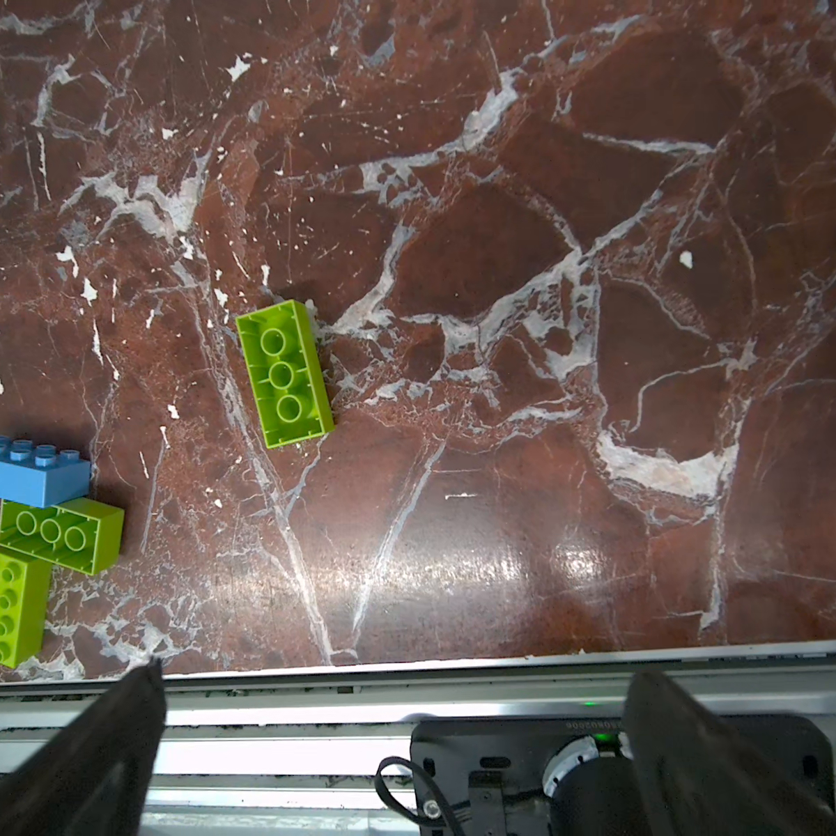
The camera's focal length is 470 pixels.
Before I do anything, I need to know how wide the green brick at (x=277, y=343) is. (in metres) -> Roughly 0.037 metres.
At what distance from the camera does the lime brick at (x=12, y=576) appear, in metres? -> Its depth is about 0.273 metres.
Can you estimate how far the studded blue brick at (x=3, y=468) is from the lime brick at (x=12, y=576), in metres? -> 0.063 metres
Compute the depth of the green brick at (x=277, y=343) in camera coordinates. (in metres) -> Its depth is about 0.244 metres.
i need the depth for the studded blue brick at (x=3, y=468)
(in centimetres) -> Depth: 25.5 centimetres.
